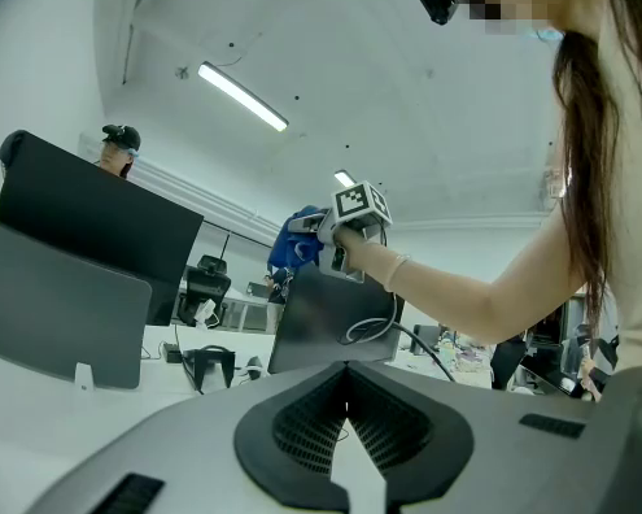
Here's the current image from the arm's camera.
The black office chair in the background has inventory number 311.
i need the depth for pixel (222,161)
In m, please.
2.94m

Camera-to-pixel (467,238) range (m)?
3.00m

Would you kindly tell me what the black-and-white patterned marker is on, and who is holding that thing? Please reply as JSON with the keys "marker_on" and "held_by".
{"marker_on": "a hand-held device", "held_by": "the person with long hair on the right"}

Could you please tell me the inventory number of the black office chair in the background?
The inventory number of the black office chair is 311.

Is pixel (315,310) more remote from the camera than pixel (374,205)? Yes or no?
yes

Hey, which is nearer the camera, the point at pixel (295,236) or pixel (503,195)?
the point at pixel (295,236)

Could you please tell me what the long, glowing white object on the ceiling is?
A ceiling light

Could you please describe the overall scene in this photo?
This is a bright office or workshop with white walls, ceiling lights and desks with monitors on them. A person with long hair on the right holds up a device with a black-and-white patterned marker, while someone in a dark cap is partly visible on the left. The dark ridged jaws of a gripper are at the bottom of the view.

